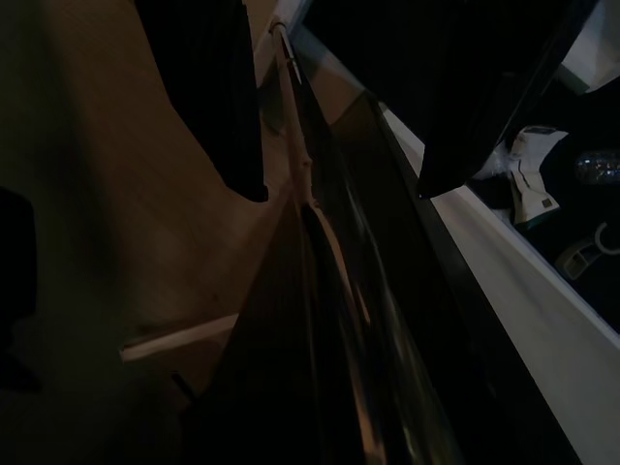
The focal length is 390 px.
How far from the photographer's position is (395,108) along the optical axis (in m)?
0.731

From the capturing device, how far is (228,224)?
85.9 centimetres

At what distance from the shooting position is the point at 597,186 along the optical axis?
74.3cm

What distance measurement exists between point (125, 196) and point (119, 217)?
5.4 centimetres

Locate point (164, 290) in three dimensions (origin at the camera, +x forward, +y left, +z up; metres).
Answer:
(0.940, 0.347, -0.138)

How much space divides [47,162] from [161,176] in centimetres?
25.8

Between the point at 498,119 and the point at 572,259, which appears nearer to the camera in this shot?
the point at 498,119

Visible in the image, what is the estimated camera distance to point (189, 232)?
0.876m

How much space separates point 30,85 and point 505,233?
38.55 inches

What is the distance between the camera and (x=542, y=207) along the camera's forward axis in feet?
2.398

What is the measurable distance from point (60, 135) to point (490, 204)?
35.44 inches

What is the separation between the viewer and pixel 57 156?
0.854 meters

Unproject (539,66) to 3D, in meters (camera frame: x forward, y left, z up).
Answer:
(0.064, -0.037, 0.027)

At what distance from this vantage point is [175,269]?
3.002ft

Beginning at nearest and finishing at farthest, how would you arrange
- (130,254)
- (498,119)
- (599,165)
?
(498,119) < (599,165) < (130,254)

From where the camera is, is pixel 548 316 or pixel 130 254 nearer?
pixel 548 316

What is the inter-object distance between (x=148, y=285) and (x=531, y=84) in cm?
98.0

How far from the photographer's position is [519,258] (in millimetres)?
705

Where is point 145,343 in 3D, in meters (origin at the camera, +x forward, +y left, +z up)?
(0.701, 0.292, -0.198)

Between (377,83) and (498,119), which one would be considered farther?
(377,83)

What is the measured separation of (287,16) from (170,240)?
1.702ft

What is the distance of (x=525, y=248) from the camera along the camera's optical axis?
70.9 centimetres

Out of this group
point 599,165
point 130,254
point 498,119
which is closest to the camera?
point 498,119
